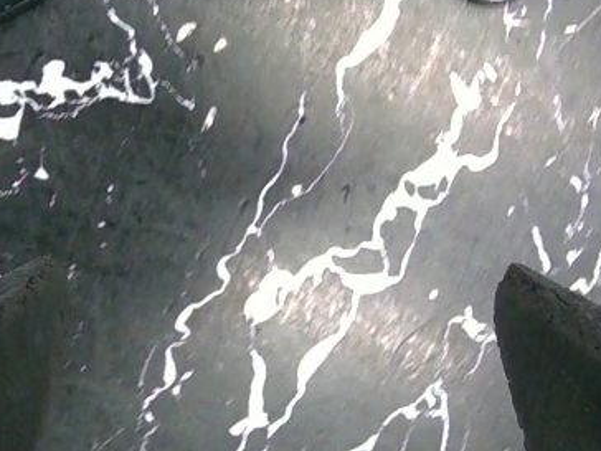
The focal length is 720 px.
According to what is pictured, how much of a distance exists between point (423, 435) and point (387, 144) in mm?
109

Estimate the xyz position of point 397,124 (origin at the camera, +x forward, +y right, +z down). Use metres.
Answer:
(0.236, 0.032, -0.033)

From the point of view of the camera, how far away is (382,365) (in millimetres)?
257

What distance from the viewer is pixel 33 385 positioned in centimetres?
13.1

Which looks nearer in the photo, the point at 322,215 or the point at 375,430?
the point at 322,215

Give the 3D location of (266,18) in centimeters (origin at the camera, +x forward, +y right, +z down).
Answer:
(22.4, -1.1, -6.5)

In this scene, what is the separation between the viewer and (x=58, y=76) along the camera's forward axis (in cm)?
22.1

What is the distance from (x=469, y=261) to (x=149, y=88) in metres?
0.12

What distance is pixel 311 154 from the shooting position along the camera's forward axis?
0.24 meters

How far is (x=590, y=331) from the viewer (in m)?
0.11

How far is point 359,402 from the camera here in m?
0.26

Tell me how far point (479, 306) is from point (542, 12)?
4.04 inches

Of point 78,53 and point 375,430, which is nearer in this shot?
point 78,53

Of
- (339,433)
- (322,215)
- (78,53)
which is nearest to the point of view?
(78,53)

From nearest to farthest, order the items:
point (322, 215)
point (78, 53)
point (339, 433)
point (78, 53) → point (322, 215) → point (339, 433)

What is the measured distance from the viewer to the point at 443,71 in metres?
0.23

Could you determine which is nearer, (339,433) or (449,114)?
(449,114)

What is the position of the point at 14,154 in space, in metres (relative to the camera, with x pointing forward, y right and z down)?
(0.226, -0.092, -0.023)

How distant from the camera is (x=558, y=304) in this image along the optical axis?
119 millimetres

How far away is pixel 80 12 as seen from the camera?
217 mm

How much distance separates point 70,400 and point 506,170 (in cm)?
16.9

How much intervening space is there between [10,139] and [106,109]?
3.2 centimetres
